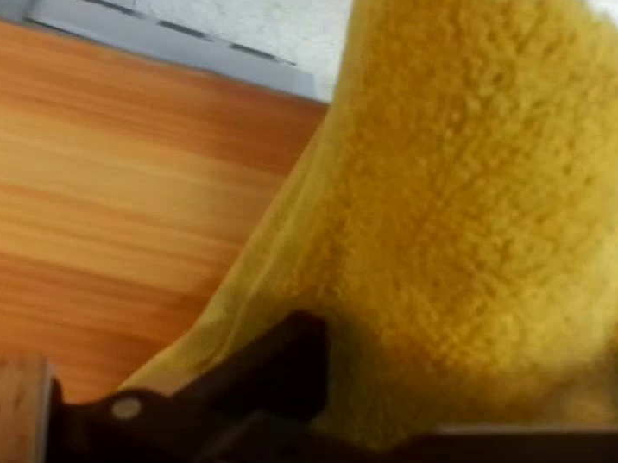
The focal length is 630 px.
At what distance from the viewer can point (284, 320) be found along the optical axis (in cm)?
12.7

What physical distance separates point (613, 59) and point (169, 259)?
0.094m

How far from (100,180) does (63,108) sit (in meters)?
0.015

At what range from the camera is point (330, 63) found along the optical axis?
0.668 metres

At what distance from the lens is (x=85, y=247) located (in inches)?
5.27

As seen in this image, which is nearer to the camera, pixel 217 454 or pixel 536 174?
pixel 217 454

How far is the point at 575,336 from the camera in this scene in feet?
0.401

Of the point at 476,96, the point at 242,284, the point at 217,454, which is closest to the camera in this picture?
the point at 217,454

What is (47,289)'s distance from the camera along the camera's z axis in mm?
136

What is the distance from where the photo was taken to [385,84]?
0.117 meters

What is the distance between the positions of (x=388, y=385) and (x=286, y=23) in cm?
58.6

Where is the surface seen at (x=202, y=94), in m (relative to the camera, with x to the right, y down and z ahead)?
(-0.021, -0.027, 0.124)

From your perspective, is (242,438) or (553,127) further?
(553,127)

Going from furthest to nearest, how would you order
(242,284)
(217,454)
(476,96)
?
(242,284)
(476,96)
(217,454)

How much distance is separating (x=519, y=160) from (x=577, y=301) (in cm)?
3.1

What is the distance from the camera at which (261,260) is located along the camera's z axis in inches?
5.14

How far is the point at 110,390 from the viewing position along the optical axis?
5.57 inches

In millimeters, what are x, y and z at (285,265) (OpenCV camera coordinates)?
(-5, 7, 128)

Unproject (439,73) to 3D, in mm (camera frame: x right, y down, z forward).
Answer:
(24, -28, 112)

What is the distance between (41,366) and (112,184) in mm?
41

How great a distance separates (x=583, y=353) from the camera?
0.124 m

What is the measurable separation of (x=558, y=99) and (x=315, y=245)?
0.053 m
